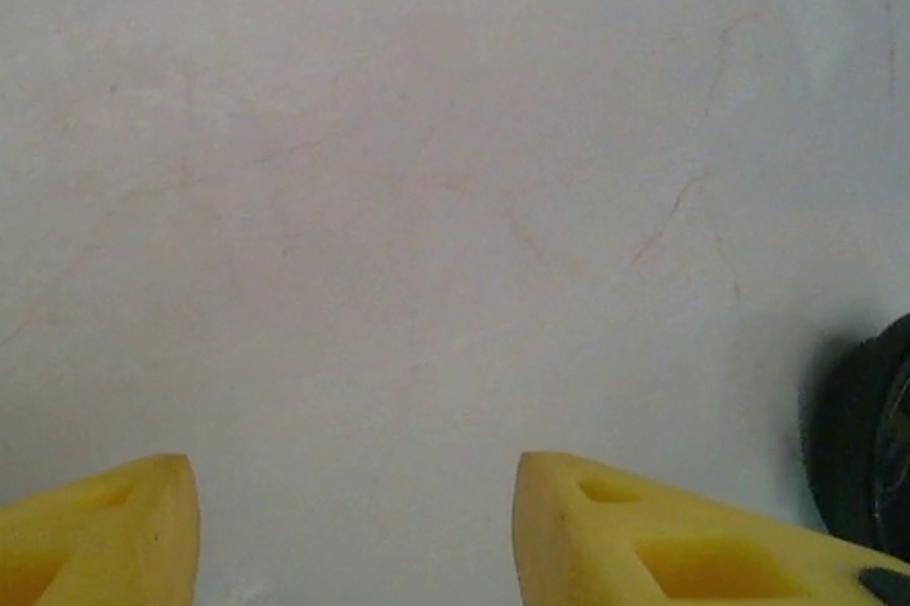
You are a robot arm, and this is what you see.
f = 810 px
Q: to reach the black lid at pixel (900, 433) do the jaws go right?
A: Yes.
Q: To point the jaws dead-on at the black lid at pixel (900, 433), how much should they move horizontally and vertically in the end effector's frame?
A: Shift 17 centimetres right and 10 centimetres down.
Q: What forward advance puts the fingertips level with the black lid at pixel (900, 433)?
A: 12 centimetres along the approach axis.
